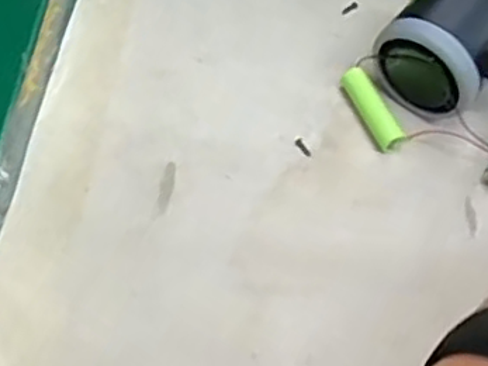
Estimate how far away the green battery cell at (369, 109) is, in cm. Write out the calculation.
Edge pixels: (347, 70), (394, 147)
Physical size ≈ 4.8 cm
Apparent size = √((394 - 347)² + (147 - 70)²) = 90 px
Focal length ≈ 810 px
Depth = focal length · physical size / apparent size = 810 · 4.8 / 90 = 43.2 cm
